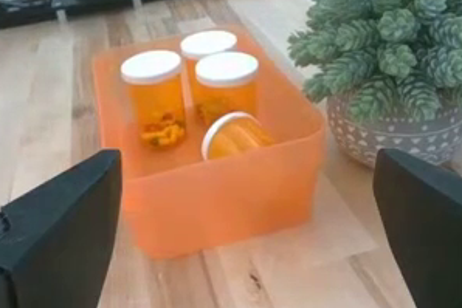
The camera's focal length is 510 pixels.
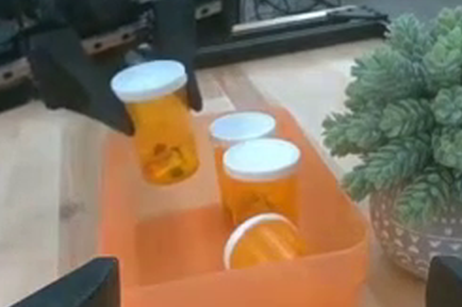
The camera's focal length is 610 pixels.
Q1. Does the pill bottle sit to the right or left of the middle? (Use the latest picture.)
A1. left

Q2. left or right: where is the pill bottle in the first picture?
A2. left

